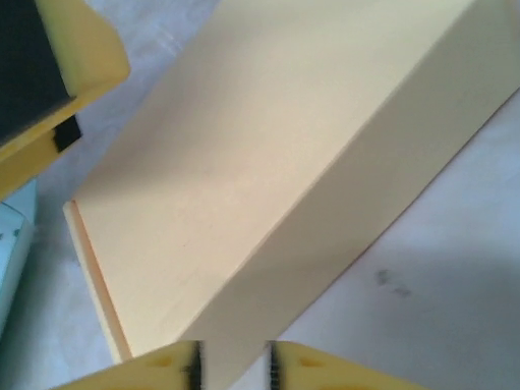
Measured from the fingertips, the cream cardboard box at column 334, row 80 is 0.080 m away.
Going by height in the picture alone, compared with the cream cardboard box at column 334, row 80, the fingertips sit lower.
